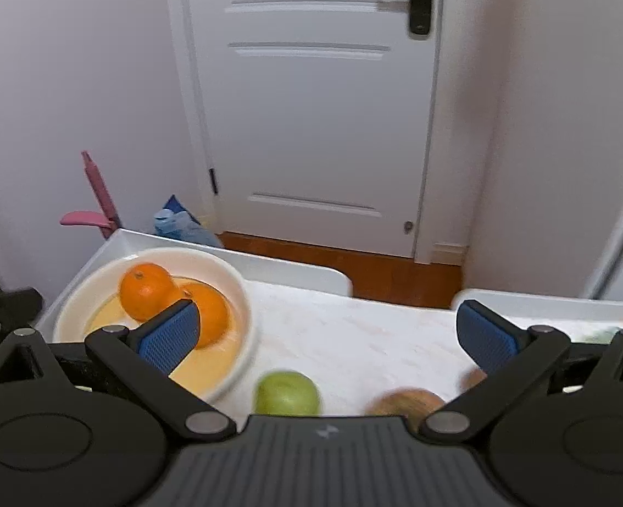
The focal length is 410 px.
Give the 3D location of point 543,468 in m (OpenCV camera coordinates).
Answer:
(0.032, 0.031, 0.045)

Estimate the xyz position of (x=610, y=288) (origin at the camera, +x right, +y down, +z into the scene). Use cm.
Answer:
(36.8, 5.4, 40.9)

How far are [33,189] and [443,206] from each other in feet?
3.970

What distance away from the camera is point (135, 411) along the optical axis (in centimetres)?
6.0

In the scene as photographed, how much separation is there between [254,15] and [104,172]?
62.4cm

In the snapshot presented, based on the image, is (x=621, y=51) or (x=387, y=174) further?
(x=387, y=174)

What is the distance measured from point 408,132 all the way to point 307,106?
32.0cm

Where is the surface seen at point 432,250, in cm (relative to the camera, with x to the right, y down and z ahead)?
(44.0, -0.7, 145.8)

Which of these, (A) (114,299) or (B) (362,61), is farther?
(B) (362,61)

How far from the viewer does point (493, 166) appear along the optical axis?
1084 millimetres

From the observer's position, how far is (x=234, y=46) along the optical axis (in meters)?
1.128

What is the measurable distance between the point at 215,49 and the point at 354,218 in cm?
74.7

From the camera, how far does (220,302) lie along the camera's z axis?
0.359 metres

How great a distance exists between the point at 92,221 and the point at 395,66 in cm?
88.3

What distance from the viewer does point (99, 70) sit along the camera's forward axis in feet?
2.882

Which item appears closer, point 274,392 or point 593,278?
point 274,392

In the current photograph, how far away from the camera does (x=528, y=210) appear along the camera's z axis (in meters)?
0.712

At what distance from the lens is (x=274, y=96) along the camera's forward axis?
1.211 m

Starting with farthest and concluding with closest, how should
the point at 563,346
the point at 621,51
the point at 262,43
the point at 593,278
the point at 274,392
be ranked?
the point at 262,43, the point at 593,278, the point at 621,51, the point at 274,392, the point at 563,346

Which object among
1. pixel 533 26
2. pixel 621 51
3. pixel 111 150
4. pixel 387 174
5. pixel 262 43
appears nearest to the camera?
pixel 621 51

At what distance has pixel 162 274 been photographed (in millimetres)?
383

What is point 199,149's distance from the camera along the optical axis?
4.634ft

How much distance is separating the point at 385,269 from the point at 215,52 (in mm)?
962
